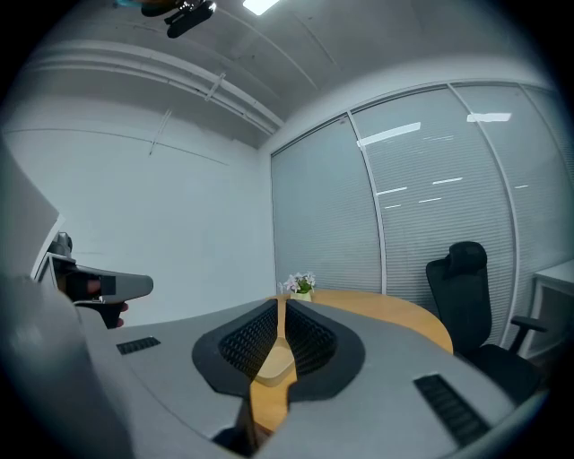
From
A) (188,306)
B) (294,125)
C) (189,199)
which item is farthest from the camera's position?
(294,125)

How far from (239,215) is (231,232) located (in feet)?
0.671

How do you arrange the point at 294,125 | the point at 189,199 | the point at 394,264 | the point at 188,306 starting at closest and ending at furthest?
the point at 394,264
the point at 188,306
the point at 189,199
the point at 294,125

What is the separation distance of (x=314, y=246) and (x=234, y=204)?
91.4 cm

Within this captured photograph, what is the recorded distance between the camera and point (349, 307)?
0.633 metres

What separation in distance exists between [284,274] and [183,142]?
171.1 cm

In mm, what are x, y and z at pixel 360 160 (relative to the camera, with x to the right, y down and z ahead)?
(599, -573, 966)

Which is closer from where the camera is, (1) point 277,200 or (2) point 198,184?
(2) point 198,184

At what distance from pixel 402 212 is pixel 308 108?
4.934ft

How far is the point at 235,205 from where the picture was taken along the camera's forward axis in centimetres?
137.3

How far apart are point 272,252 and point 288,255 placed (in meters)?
0.205

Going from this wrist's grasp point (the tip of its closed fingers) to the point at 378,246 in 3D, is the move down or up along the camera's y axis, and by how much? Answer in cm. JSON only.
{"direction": "down", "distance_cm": 6.6}

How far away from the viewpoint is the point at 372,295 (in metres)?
0.755

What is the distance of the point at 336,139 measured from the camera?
3.566 feet

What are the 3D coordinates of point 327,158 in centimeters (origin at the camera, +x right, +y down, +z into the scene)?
(37.5, -66.9, 114.0)

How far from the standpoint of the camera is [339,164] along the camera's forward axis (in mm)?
1074

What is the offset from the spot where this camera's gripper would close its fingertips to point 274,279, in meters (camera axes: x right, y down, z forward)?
(-0.126, 0.476, 1.314)

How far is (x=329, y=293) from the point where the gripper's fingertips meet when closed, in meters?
0.941

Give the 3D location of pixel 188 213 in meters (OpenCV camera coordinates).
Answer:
(-0.847, -0.144, 1.016)

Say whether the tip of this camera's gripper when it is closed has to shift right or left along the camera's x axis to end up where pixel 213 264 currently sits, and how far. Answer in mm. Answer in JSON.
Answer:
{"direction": "left", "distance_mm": 645}

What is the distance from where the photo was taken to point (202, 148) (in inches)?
45.70

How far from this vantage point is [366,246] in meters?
0.924

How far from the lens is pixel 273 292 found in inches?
58.93

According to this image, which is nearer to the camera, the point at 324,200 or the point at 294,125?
the point at 324,200

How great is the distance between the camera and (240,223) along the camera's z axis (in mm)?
1386

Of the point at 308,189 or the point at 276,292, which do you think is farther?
the point at 276,292

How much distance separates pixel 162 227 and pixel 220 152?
996 millimetres
